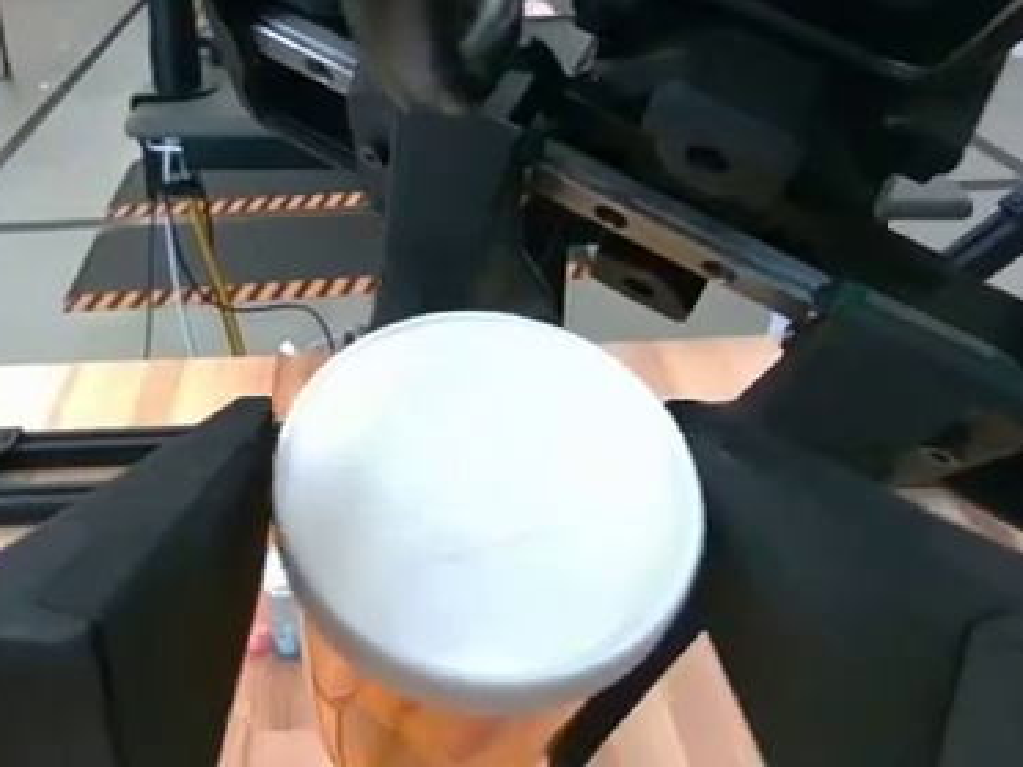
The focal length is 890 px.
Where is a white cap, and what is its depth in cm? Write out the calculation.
Location: (488, 509)
Opposite edges: (276, 512), (702, 512)
Apparent size = 702 - 276 = 426 px
Actual size: about 4.3 cm
Distance = focal length * actual size / apparent size = 890 * 4.3 / 426 = 9.0 cm
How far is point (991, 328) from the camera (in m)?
0.131
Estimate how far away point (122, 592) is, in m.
0.062
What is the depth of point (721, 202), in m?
0.140
